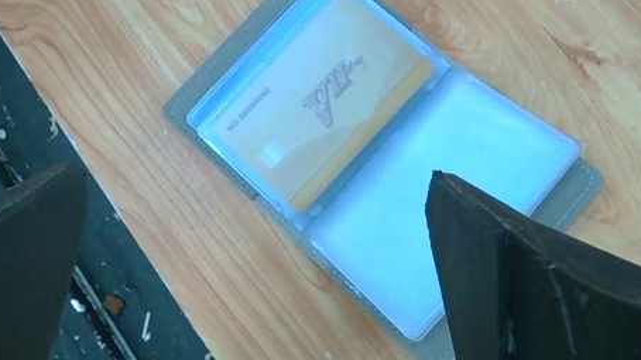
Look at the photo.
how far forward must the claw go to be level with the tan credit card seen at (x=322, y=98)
8.8cm
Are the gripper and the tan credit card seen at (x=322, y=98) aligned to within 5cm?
nope
